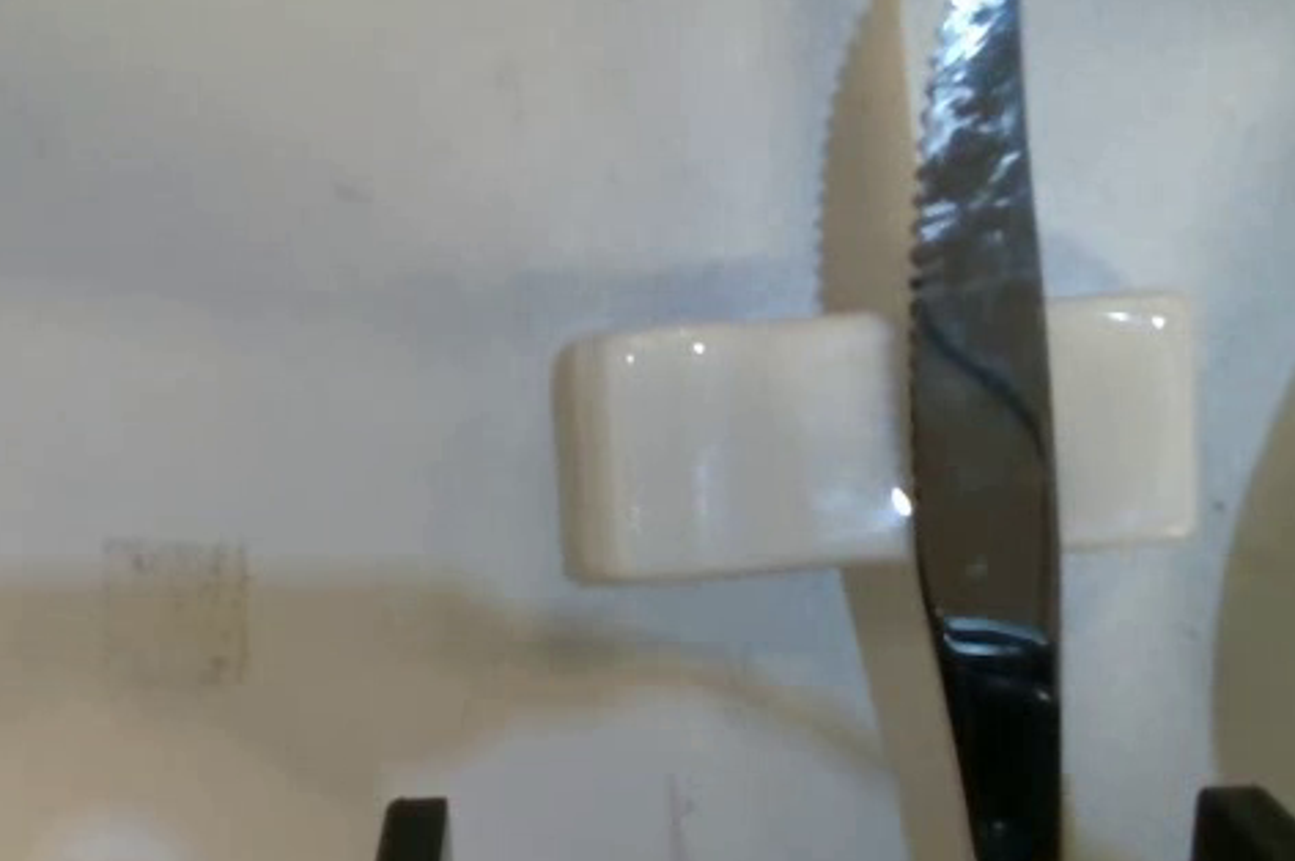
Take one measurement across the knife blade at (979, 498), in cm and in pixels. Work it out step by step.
Real span ≈ 1.7 cm
Opposite edges: (914, 502), (1053, 494)
Span in the image = √((1053 - 914)² + (502 - 494)²) = 139 px
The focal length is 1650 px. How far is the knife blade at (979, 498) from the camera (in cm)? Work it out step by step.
Distance from the camera = focal length × real span / span in the image = 1650 × 1.7 / 139 = 20.2 cm
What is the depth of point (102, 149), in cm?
22.0
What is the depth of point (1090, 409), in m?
0.205
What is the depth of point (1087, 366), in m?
0.204
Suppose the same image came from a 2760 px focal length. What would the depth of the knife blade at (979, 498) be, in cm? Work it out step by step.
Distance from the camera = focal length × real span / span in the image = 2760 × 1.7 / 139 = 33.8 cm
